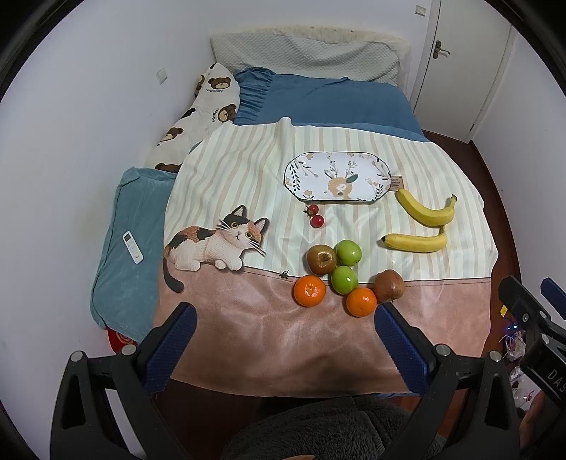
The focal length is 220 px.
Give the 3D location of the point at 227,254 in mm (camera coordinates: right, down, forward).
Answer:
(-118, 32, 447)

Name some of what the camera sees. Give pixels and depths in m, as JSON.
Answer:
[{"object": "white remote control", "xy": [133, 247], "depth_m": 0.726}, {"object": "striped cloth", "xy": [240, 169], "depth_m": 0.542}]

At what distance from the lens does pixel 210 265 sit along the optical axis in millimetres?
443

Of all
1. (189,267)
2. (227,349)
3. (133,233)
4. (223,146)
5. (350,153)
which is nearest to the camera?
(227,349)

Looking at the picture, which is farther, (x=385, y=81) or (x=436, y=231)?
(x=385, y=81)

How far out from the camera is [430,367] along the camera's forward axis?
0.058m

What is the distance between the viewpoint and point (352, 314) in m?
0.415

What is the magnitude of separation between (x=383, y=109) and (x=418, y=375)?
146.1 centimetres

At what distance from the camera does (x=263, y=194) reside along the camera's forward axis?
49.9cm

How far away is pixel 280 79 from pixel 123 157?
3.956 feet

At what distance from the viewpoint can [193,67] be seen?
41.22 inches

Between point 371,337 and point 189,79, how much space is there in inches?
64.69

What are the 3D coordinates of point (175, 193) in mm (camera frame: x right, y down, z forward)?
(-313, -133, 566)

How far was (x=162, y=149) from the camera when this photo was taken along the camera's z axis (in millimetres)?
912

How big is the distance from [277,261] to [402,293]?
27.1cm

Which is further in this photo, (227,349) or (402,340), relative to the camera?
(227,349)

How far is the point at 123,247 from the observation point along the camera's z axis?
716 mm

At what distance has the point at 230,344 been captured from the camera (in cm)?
39.5
